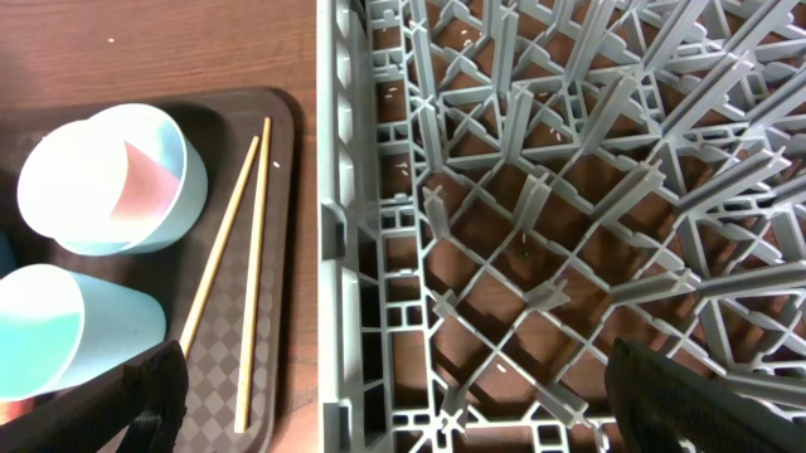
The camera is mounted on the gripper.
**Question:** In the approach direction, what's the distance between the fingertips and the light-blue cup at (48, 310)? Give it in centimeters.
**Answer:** 15.0 cm.

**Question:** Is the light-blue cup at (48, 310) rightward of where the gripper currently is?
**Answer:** No.

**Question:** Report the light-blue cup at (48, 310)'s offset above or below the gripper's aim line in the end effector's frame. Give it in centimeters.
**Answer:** Down: 9.4 cm.

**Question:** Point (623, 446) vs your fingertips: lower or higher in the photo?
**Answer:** Lower.

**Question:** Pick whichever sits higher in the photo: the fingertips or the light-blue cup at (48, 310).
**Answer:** The light-blue cup at (48, 310).

